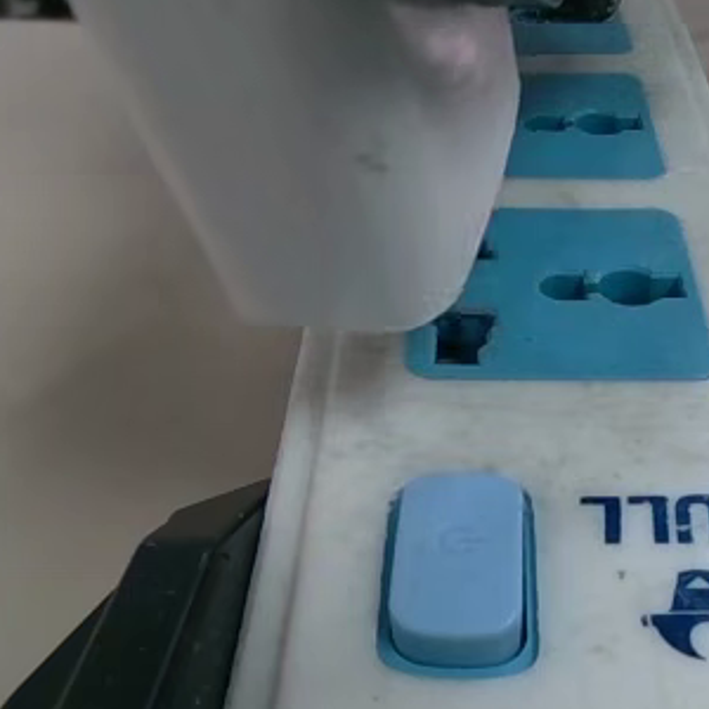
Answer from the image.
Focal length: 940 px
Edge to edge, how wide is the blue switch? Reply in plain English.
About 12 millimeters across.
